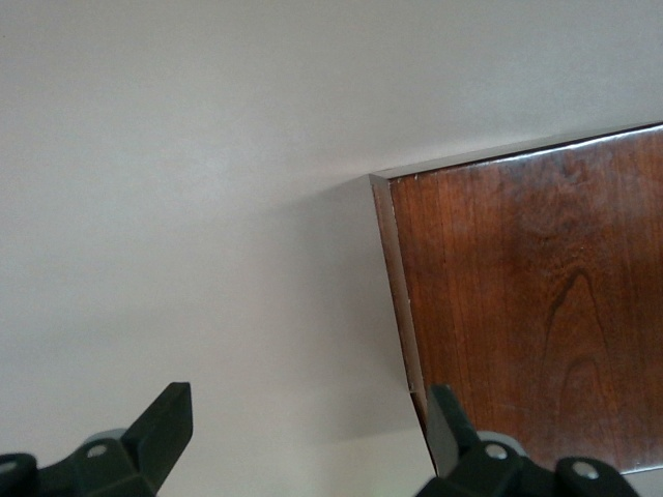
Q1. In this picture, how far from the camera is the spot at pixel (242, 111), in centimeters?
A1. 53.6

Q2. In three-dimensional space, how far apart are the spot at pixel (644, 329) and the spot at pixel (242, 111), in centimeters?
A2. 51.7

Q3. From where this photo was taken, how far away is the spot at pixel (610, 34), in centimeters?
A3. 51.4

Q4. For this photo, is the spot at pixel (212, 220) or the spot at pixel (593, 187) closer to the camera?
A4. spot at pixel (593, 187)

Q5. Based on this photo, what's the distance between the spot at pixel (593, 187) and the spot at pixel (212, 220), in centimeters?
A5. 45.5

Q6. How much distance lies between the spot at pixel (610, 34) and the spot at pixel (90, 305), point to point, in centimeters?
A6. 81.1

Q7. Give the depth of the spot at pixel (644, 329) relative to the camera. Report lengths in centimeters.
A7. 37.5

